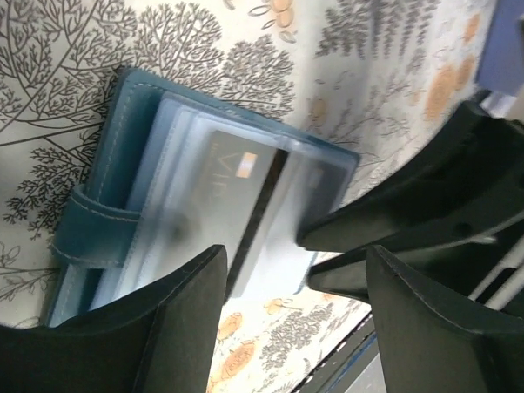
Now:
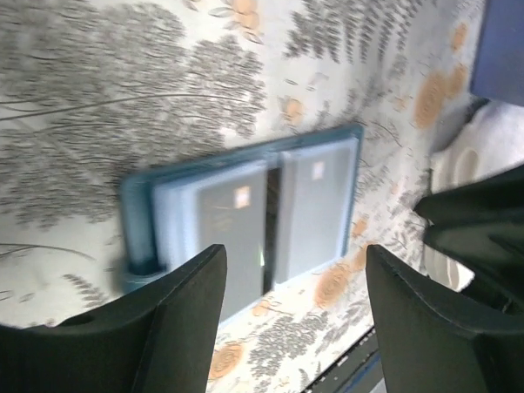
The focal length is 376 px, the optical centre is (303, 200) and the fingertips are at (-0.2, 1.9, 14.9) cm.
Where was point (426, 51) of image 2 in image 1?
[441, 44]
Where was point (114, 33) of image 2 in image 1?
[151, 37]
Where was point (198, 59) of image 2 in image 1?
[232, 62]
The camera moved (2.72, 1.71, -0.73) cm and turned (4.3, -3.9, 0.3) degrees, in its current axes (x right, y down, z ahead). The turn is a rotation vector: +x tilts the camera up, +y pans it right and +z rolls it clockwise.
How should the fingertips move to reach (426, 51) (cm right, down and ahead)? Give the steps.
Match in image 1: (441, 44)
Lens distortion: small
With the camera's turn undone = (441, 44) rotated by (-4.3, 3.9, -0.3) degrees = (466, 72)
Parallax in x = 466 − 426 = 40 px
Pixels from centre = 466 − 303 = 163 px
Depth = (focal length × move right − pixels from centre × move ahead) ÷ parallax = (376 × 2.72 − 163 × (-0.73)) ÷ 40 = (1022.72 − (-118.99)) ÷ 40 = 1141.71 ÷ 40 = 28.5 cm
Right of the camera = (x − centre x) × depth ÷ focal length = (426 − 303) × 28.5 ÷ 376 = 9.3 cm
Down from the camera = (y − centre y) × depth ÷ focal length = (51 − 200) × 28.5 ÷ 376 = -11.3 cm
Offset = (right, down, depth) − fingertips = (9.3, -11.3, 28.5) − (-0.2, 1.9, 14.9) = (9.5, -13.2, 13.6) cm
Is that point where the fingertips would close? no
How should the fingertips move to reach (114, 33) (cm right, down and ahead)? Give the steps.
Match in image 1: (151, 37)
Lens distortion: small
With the camera's turn undone = (151, 37) rotated by (-4.3, 3.9, -0.3) degrees = (183, 74)
Parallax in x = 183 − 114 = 69 px
Pixels from centre = 183 − 303 = -120 px
Depth = (focal length × move right − pixels from centre × move ahead) ÷ parallax = (376 × 2.72 − (-120) × (-0.73)) ÷ 69 = (1022.72 − 87.6) ÷ 69 = 935.12 ÷ 69 = 13.6 cm
Right of the camera ≈ -7.0 cm
Down from the camera ≈ -6.1 cm
Offset = (right, down, depth) − fingertips = (-7.0, -6.1, 13.6) − (-0.2, 1.9, 14.9) = (-6.8, -8.0, -1.3) cm
Is that point where the fingertips would close? no
